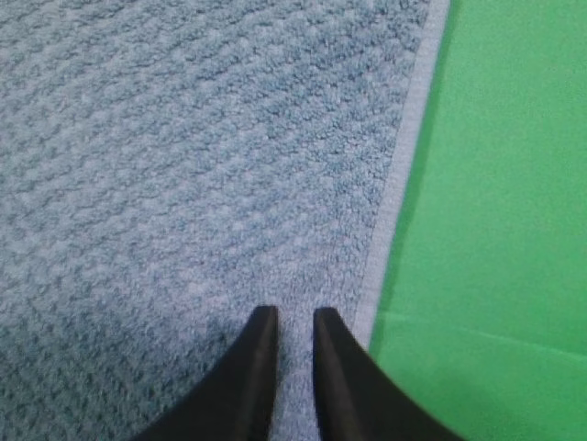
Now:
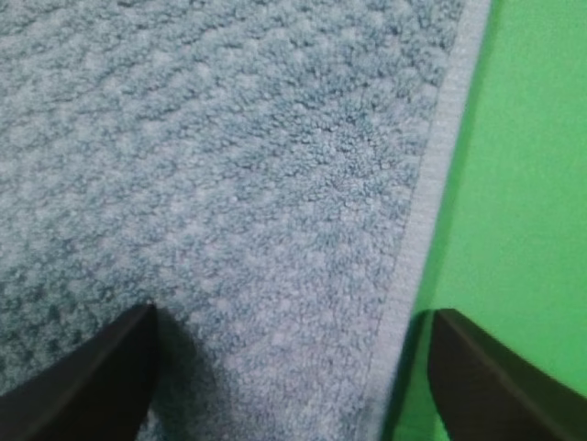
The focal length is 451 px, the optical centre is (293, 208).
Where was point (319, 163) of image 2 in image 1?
[328, 110]
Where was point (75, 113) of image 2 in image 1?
[152, 75]
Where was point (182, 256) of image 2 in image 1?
[228, 180]
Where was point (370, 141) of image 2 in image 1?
[365, 93]
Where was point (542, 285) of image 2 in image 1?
[494, 199]
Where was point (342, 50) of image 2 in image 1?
[344, 25]
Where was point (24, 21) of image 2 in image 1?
[115, 8]
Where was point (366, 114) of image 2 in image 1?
[362, 73]
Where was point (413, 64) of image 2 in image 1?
[396, 36]
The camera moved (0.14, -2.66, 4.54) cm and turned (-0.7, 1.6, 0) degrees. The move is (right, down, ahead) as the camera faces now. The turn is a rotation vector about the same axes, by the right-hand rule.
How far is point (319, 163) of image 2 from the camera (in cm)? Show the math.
Match in image 1: (328, 110)
Lens distortion: small
Without the rotation = (328, 110) rotated by (0.7, -1.6, 0) degrees = (315, 104)
Shift in y = 104 - 163 = -59 px
Pixels from centre = 104 - 208 = -104 px
Depth = (focal length * move down - pixels from centre * move ahead) / shift = (451 * (-2.66) - (-104) * 4.54) / (-59) = (-1199.66 - (-472.16)) / (-59) = -727.5 / (-59) = 12.3 cm
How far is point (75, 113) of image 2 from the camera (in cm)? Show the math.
Match in image 1: (152, 75)
Lens distortion: small
Without the rotation = (152, 75) rotated by (0.7, -1.6, 0) degrees = (137, 68)
Shift in x = 137 - 75 = 62 px
Pixels from centre = 137 - 293 = -156 px
Depth = (focal length * move right - pixels from centre * move ahead) / shift = (451 * 0.14 - (-156) * 4.54) / 62 = (63.14 - (-708.24)) / 62 = 771.38 / 62 = 12.4 cm
